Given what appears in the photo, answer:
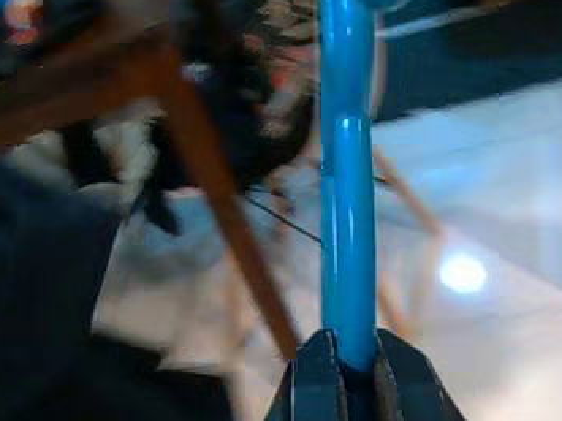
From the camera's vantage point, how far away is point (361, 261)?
0.093m

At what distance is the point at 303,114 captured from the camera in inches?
35.12

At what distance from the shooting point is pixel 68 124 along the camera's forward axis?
80.7cm

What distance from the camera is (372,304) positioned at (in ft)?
0.308

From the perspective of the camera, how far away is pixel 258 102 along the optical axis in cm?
93.6

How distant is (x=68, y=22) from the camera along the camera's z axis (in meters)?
0.831

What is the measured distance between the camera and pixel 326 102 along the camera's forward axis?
11.2 cm

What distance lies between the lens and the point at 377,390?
0.086 m

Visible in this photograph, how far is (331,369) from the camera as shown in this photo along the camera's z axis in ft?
0.281
